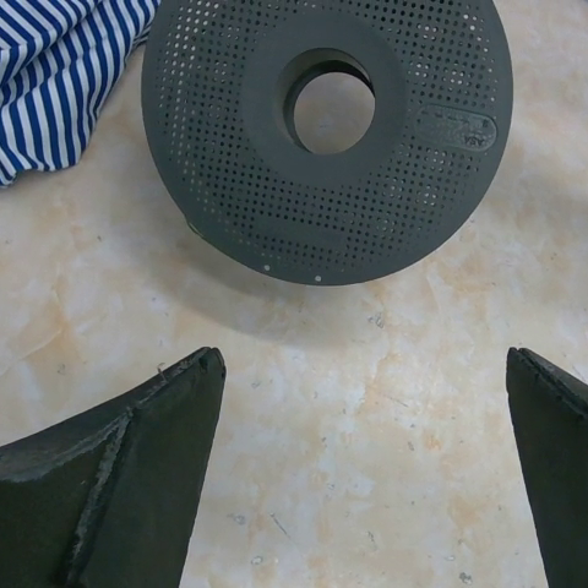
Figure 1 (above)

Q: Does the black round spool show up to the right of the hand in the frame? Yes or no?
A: no
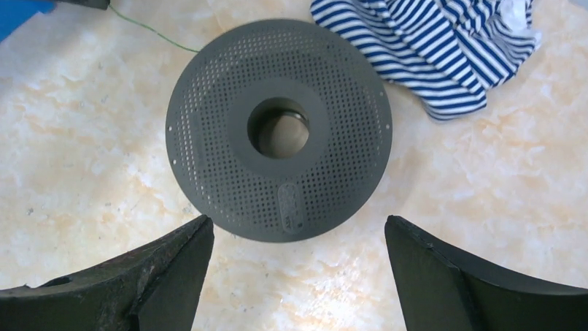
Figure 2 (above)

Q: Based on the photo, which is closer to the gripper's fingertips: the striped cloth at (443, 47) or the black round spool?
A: the black round spool
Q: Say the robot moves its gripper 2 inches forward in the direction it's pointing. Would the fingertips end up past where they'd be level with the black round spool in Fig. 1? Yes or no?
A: no
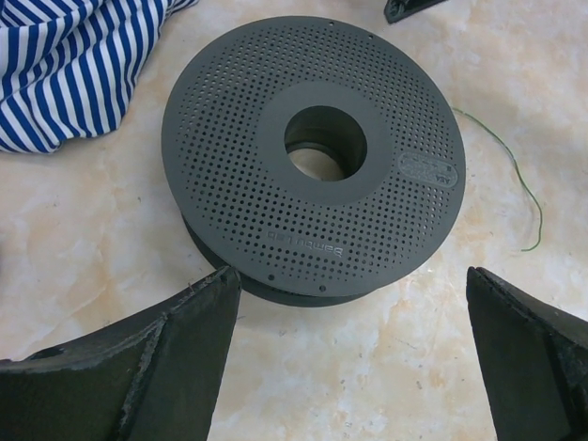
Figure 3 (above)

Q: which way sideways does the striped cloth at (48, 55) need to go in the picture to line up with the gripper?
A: right
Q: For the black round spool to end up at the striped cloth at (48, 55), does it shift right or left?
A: left
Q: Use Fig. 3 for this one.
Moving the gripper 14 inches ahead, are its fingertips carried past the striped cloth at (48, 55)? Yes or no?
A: yes
